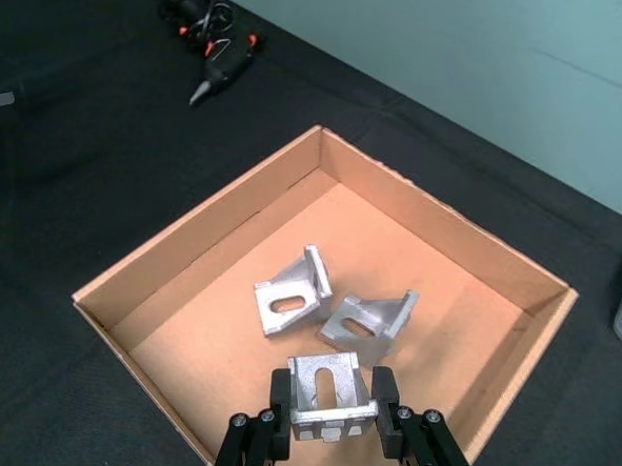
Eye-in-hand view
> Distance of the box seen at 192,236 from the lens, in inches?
10 inches.
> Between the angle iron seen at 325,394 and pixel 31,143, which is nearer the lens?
The angle iron seen at 325,394.
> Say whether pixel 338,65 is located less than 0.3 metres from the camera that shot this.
No.
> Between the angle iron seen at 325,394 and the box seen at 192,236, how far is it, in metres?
0.13 metres.
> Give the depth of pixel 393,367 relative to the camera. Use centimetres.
24 centimetres.
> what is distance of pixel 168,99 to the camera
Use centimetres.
38 centimetres.
